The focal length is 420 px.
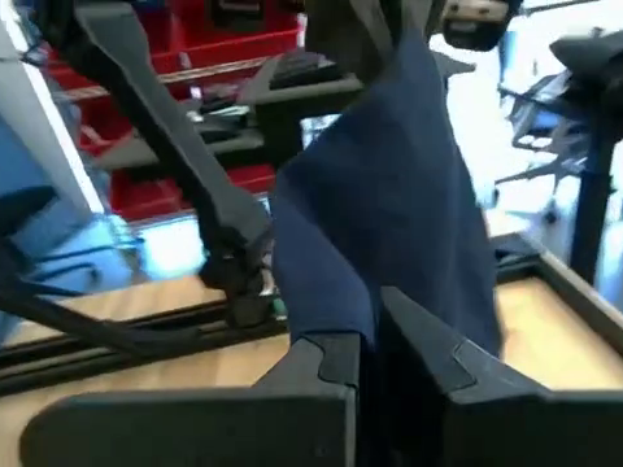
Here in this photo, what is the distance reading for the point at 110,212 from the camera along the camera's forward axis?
2.157 metres

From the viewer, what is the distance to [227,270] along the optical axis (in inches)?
18.25

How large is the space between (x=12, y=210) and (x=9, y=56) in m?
1.051

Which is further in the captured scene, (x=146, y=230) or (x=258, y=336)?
(x=146, y=230)

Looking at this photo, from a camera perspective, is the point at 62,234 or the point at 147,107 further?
the point at 62,234

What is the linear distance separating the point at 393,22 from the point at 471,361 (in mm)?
186

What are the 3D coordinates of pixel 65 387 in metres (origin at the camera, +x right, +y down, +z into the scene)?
(-0.286, 0.180, 0.506)

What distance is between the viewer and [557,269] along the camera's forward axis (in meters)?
0.490

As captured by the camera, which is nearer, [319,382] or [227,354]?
[319,382]

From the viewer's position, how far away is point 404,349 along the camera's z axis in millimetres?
74

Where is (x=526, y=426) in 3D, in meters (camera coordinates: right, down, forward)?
(0.019, 0.017, 0.036)

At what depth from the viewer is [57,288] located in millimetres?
2138

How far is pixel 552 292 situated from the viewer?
1.574 ft

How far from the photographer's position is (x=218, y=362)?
19.28 inches

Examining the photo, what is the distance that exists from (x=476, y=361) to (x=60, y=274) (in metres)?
2.611

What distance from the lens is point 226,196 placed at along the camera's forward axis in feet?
1.485

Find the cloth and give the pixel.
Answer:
(377, 195)

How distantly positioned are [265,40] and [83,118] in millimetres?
926
